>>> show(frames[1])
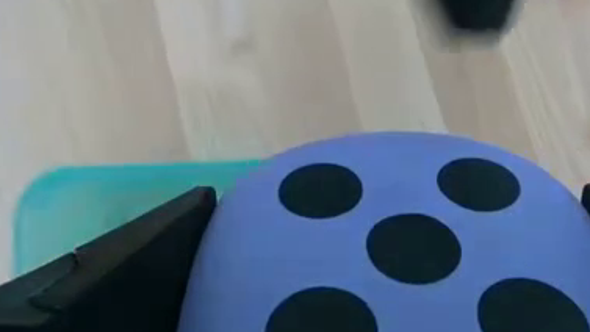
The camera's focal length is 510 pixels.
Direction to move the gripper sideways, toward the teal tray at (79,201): left.
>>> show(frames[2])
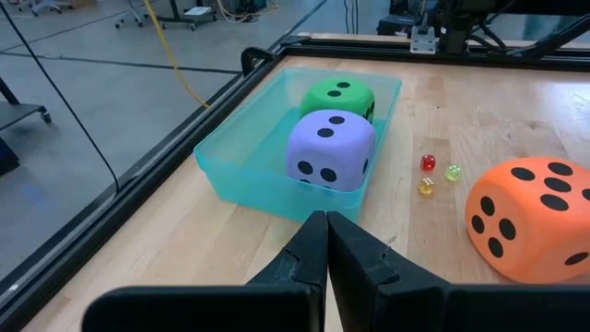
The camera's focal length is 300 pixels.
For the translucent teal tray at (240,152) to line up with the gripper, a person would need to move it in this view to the right.
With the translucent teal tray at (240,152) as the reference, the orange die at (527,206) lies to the right in the picture.
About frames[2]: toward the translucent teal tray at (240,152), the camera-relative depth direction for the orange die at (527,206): farther
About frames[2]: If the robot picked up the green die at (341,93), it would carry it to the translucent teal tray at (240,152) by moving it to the left in the frame.
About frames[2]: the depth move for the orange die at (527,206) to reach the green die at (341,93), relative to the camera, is farther
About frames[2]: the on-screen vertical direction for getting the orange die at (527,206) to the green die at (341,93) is up
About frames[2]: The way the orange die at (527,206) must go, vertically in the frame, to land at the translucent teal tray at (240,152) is up.
